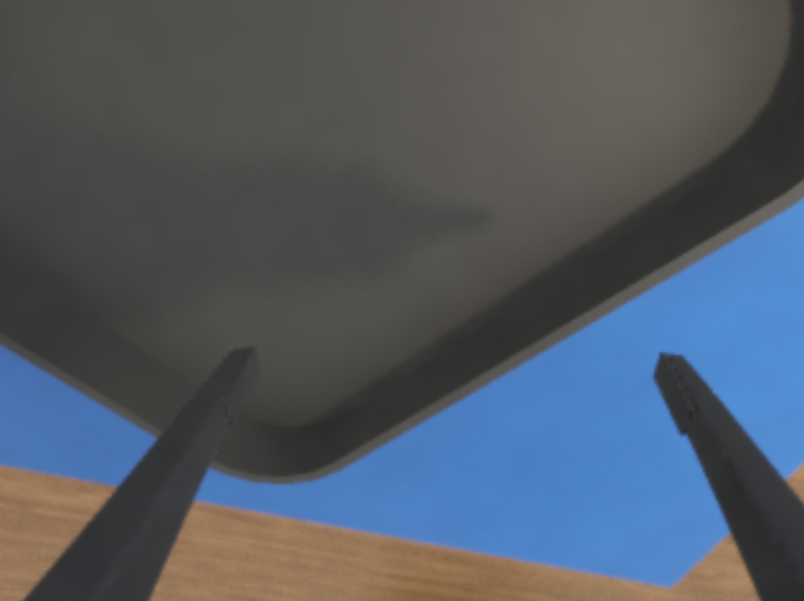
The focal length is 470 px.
depth of the tray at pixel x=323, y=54
Use cm. No need to be exact. Format: JSON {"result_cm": 16}
depth of the spot at pixel x=429, y=363
Use cm. No need to be exact. Format: JSON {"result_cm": 22}
depth of the spot at pixel x=645, y=11
Use cm. No need to be exact. Format: JSON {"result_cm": 15}
